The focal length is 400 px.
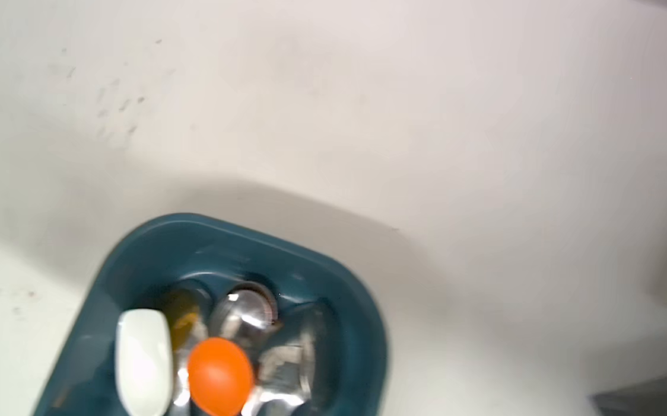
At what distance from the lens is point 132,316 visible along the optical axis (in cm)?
21.9

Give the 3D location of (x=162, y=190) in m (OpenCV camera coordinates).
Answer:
(-0.129, -0.013, 0.284)

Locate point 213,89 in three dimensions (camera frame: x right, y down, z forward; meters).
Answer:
(-0.098, -0.088, 0.320)

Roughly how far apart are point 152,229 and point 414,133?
199 mm

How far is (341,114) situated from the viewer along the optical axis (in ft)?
1.05

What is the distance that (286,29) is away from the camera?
346 mm

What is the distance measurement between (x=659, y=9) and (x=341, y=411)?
37.2cm

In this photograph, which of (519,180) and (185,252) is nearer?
(185,252)

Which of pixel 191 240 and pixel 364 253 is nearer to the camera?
pixel 191 240

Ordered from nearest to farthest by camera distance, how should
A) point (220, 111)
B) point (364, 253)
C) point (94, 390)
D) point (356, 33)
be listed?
point (94, 390), point (364, 253), point (220, 111), point (356, 33)

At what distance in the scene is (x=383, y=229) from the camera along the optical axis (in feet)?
0.94

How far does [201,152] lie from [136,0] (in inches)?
6.28

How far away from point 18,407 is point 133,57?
267mm

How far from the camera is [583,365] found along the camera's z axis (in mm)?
267

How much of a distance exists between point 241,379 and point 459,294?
0.490 feet

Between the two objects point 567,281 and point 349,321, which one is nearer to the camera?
point 349,321

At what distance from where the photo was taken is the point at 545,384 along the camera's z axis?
0.26 metres

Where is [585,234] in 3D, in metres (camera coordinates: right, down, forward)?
(0.161, 0.019, 0.300)

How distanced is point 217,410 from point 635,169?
315 mm

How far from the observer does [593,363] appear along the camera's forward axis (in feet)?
0.88

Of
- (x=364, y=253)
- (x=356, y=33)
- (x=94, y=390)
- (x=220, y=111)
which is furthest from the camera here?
(x=356, y=33)

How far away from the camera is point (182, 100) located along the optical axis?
314mm

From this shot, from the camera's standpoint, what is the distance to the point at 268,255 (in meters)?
0.24
